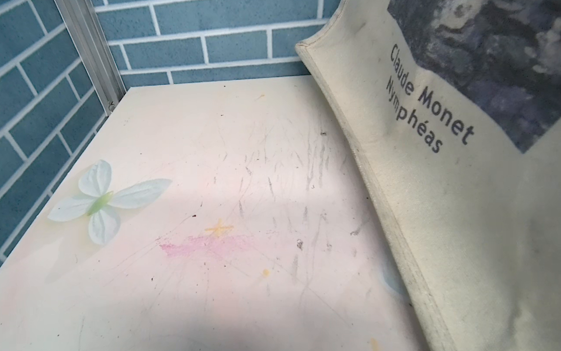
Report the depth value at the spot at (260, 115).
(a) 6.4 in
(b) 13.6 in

b

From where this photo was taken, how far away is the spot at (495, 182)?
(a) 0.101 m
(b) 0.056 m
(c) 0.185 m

c

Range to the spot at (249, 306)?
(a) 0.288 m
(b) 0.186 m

b

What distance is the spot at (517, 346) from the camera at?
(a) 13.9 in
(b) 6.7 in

b

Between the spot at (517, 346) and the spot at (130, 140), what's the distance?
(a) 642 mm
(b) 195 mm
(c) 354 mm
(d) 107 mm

c

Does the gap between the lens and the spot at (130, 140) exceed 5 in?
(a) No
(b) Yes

b

